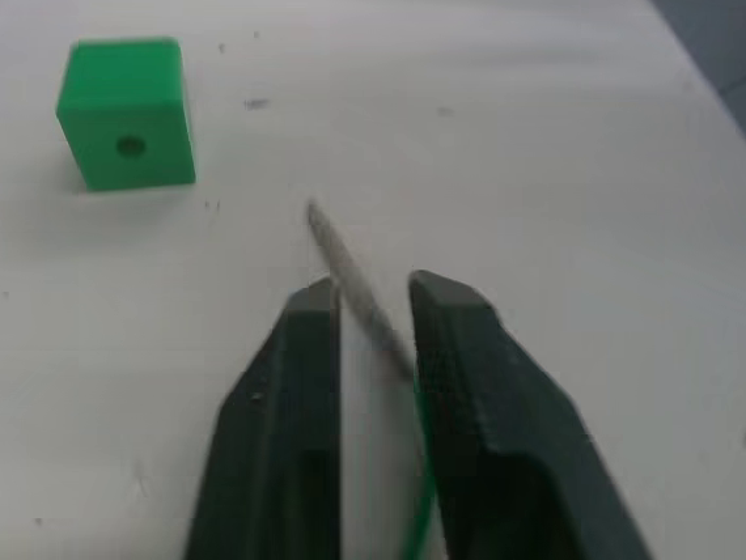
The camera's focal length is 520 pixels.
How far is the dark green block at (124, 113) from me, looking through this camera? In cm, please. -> 12.3 cm
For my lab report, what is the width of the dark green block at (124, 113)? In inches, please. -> 1.1 in
